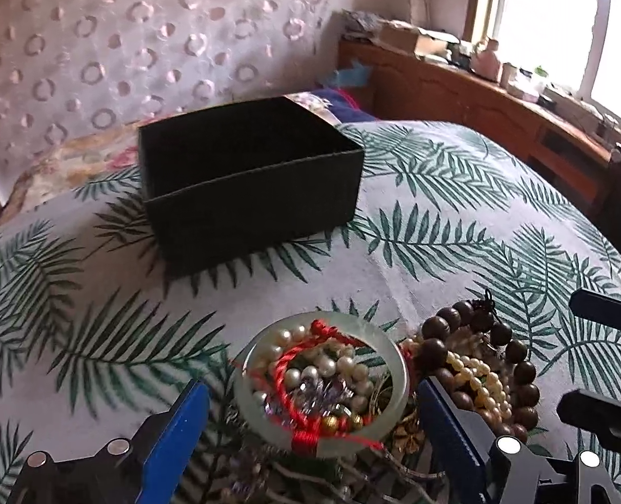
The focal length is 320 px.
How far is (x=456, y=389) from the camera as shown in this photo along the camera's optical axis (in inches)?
4.64

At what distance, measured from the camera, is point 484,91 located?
1.119m

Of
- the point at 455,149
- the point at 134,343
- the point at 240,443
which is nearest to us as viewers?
the point at 240,443

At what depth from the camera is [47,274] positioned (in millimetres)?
176

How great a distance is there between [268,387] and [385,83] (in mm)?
1933

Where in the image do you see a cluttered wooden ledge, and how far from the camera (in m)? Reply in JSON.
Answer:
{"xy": [509, 89], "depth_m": 1.081}

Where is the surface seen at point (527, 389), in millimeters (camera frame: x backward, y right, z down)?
(-122, 112, 66)

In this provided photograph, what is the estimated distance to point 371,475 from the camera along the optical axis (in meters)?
0.105

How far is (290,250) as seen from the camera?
0.197m

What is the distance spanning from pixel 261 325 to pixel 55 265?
0.174 meters

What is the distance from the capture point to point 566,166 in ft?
2.911

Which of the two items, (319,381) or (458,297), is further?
(458,297)

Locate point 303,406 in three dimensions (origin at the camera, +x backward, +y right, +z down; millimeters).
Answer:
(-106, -3, 57)

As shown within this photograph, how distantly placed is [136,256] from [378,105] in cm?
191.1

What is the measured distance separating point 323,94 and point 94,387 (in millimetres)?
1488

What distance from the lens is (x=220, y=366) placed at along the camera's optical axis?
0.455ft

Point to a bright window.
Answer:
[586, 17]

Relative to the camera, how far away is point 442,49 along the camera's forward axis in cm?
140.7

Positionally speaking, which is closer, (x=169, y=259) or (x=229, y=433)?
(x=229, y=433)
